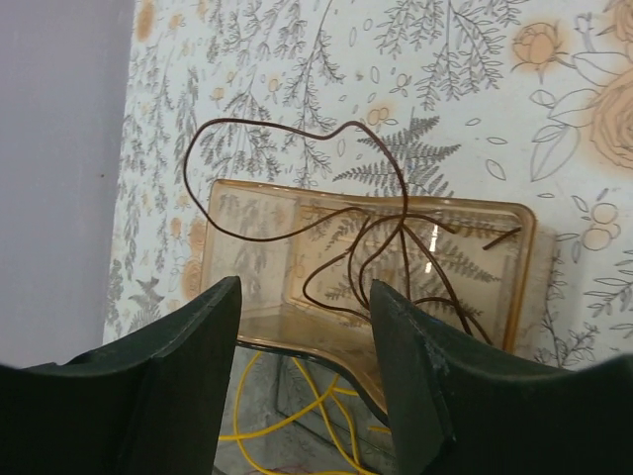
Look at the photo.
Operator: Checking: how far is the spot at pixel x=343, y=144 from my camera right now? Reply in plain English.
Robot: The camera is separated from the spot at pixel x=343, y=144 by 237 millimeters.
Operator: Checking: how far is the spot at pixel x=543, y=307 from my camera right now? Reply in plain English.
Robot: The camera is separated from the spot at pixel x=543, y=307 by 165 millimeters.
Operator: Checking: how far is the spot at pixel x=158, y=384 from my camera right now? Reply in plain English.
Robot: The camera is separated from the spot at pixel x=158, y=384 by 70 millimeters.
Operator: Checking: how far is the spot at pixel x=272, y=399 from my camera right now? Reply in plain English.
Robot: The camera is separated from the spot at pixel x=272, y=399 by 270 millimeters.
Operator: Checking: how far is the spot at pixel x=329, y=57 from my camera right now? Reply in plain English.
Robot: The camera is separated from the spot at pixel x=329, y=57 by 245 millimeters.
